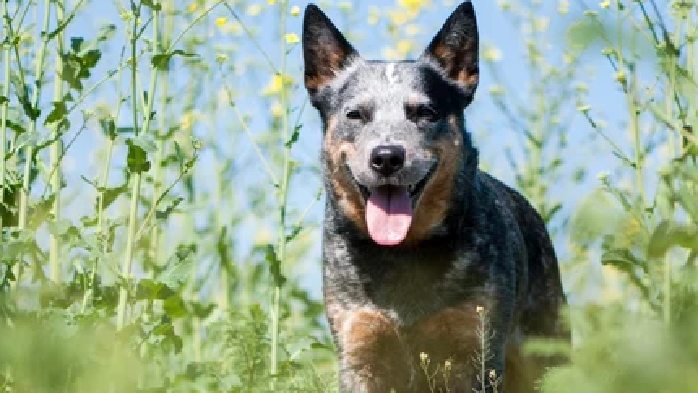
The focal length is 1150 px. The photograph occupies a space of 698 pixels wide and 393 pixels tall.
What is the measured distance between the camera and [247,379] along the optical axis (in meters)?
4.06

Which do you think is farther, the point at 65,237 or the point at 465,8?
the point at 465,8

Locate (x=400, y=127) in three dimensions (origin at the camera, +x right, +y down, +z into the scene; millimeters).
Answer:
(207, -279, 4673)

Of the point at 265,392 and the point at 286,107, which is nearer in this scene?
the point at 265,392

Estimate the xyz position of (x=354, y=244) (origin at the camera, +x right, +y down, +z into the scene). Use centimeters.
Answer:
(2, 20, 477)

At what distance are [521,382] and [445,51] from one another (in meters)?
1.57

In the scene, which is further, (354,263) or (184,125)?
(184,125)

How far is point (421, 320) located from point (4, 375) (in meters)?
1.68

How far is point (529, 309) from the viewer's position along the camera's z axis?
5.53 meters

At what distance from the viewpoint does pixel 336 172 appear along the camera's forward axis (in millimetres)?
4771

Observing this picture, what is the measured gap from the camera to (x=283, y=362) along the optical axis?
14.3 ft

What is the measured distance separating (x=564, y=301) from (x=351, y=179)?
1.79 metres

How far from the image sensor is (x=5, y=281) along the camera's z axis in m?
3.54

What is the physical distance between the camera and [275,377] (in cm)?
386

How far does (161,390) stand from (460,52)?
2.05 metres

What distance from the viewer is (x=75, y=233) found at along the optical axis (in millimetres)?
3667

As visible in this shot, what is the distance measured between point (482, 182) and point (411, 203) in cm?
62

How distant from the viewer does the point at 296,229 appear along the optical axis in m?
4.26

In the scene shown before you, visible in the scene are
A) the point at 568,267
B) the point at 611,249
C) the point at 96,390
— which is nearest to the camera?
the point at 96,390

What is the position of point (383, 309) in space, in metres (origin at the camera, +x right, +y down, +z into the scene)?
(0.14, 0.45, 4.59)

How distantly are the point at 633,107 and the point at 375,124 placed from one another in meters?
1.56

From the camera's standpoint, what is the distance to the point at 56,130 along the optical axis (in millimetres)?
3708

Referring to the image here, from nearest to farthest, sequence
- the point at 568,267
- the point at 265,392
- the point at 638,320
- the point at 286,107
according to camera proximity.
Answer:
1. the point at 638,320
2. the point at 265,392
3. the point at 286,107
4. the point at 568,267
